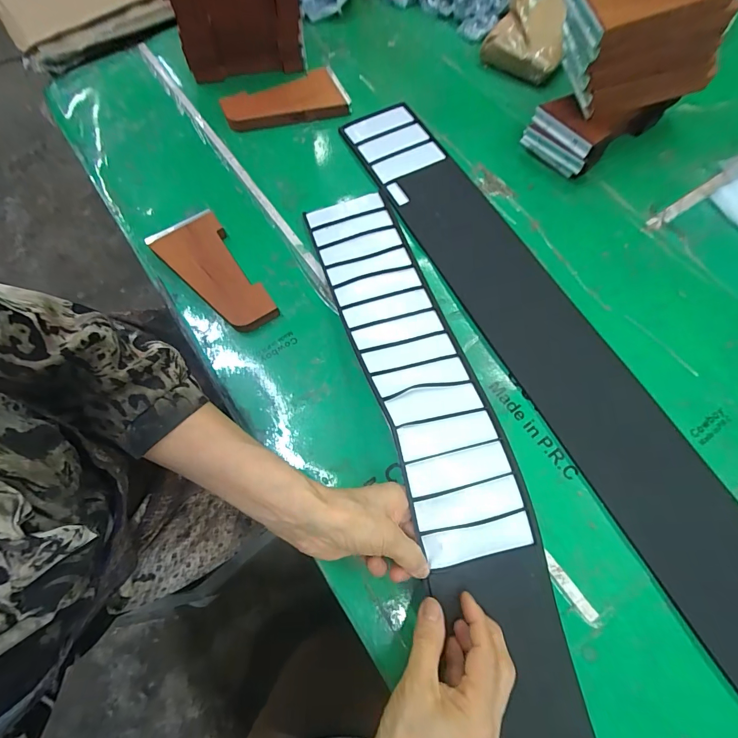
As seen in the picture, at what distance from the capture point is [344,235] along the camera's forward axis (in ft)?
1.403

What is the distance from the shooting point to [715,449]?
352 mm

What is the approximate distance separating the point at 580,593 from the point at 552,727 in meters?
0.092

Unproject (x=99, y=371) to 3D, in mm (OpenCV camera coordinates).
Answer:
(-173, 2, 238)

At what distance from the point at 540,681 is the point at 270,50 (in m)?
0.728

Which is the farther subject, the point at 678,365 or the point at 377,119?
the point at 377,119

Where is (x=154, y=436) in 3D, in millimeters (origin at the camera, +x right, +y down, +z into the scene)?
(-148, 47, 255)

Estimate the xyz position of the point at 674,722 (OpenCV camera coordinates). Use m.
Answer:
(0.220, 0.256, 0.282)

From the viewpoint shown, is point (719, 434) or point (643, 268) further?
point (643, 268)

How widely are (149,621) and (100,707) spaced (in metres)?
0.179

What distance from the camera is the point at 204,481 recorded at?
266mm

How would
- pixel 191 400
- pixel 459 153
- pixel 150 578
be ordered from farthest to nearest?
1. pixel 459 153
2. pixel 150 578
3. pixel 191 400

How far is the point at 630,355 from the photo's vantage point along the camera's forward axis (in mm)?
386

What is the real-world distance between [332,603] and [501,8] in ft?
3.773

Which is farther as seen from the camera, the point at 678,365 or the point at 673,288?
the point at 673,288

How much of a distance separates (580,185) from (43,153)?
1.796 metres

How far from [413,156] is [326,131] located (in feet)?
0.407

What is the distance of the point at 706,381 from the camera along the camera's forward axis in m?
0.372

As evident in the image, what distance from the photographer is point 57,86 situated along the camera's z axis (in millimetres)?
528

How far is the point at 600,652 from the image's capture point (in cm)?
29.7

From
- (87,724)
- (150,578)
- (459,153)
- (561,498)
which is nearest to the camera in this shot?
(561,498)

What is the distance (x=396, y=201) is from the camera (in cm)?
44.1

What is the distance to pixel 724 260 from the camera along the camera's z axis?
0.429 m
